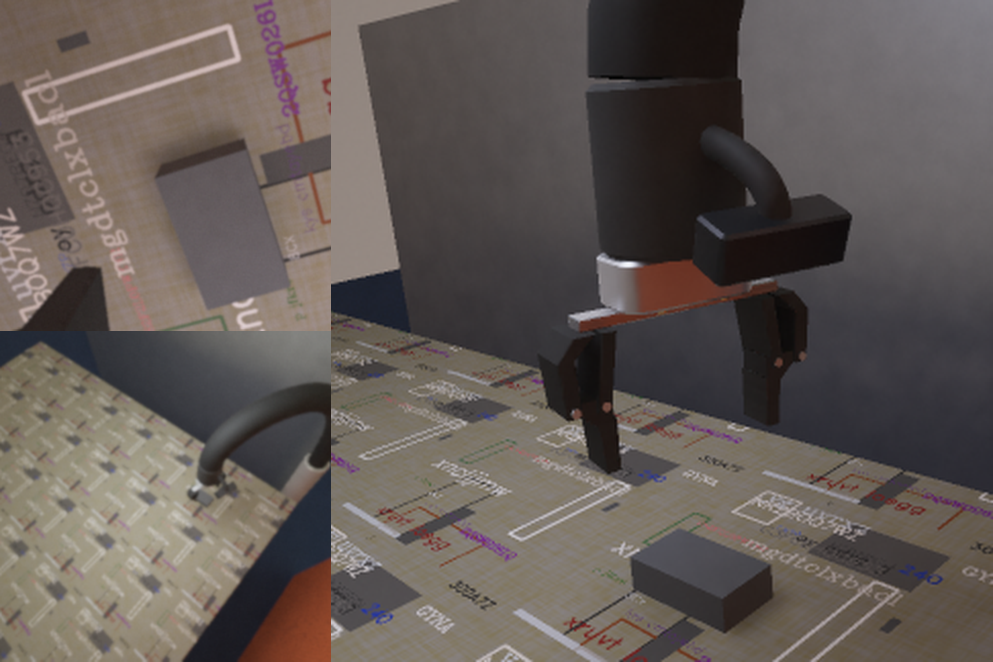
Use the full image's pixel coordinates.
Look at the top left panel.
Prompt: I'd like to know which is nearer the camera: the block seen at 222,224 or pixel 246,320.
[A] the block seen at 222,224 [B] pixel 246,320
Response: [A] the block seen at 222,224

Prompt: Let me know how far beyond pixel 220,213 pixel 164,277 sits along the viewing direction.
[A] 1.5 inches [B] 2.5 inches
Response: [A] 1.5 inches

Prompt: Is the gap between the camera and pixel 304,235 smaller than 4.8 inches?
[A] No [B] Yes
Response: [A] No

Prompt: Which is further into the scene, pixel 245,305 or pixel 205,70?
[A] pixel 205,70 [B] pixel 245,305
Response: [B] pixel 245,305

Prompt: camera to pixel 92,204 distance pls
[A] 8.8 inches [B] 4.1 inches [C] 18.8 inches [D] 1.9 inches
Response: [A] 8.8 inches

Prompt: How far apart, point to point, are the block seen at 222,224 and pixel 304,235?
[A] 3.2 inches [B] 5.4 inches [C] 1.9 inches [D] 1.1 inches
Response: [C] 1.9 inches

